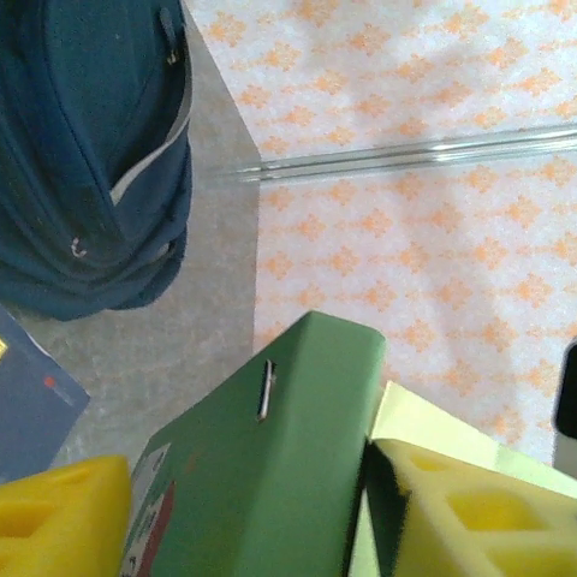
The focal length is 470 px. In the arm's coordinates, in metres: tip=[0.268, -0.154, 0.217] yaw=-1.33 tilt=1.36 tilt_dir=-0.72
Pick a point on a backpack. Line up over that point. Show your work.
Backpack: pixel (25, 150)
Going straight down, the gripper lands at: (237, 464)
Offset right in the image ≈ 0.079 m (measured in the arm's xy plane; from this camera angle, the point appears left of the landing spot)
Offset up in the image ≈ 0.119 m
Image right, in the arm's axes = (cos(yaw), sin(yaw)) = (cos(-1.33), sin(-1.33)) = (0.238, -0.971)
Image up, in the arm's axes = (-sin(yaw), cos(yaw)) = (0.971, 0.238)
Move = offset right · image right + offset up · image up = 0.079 · (0.238, -0.971) + 0.119 · (0.971, 0.238) = (0.134, -0.048) m
Target = tip + move = (0.268, -0.154) + (0.134, -0.048) = (0.402, -0.202) m
Length of the move = √(0.134² + (-0.048)²) = 0.142 m
Already lined up (within 0.02 m)? 0.142 ≥ 0.02, so no
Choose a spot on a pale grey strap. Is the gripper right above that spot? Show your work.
Pale grey strap: pixel (183, 117)
Going straight down, the gripper lands at: (237, 464)
Offset right in the image ≈ 0.215 m (measured in the arm's xy plane; from this camera angle, the point appears left of the landing spot)
Offset up in the image ≈ 0.201 m
Image right, in the arm's axes = (cos(yaw), sin(yaw)) = (cos(-1.33), sin(-1.33)) = (0.238, -0.971)
Image up, in the arm's axes = (-sin(yaw), cos(yaw)) = (0.971, 0.238)
Move = offset right · image right + offset up · image up = 0.215 · (0.238, -0.971) + 0.201 · (0.971, 0.238) = (0.246, -0.161) m
Target = tip + move = (0.268, -0.154) + (0.246, -0.161) = (0.514, -0.315) m
Length of the move = √(0.246² + (-0.161)²) = 0.294 m
Lined up (within 0.02 m)? 0.294 ≥ 0.02, so no
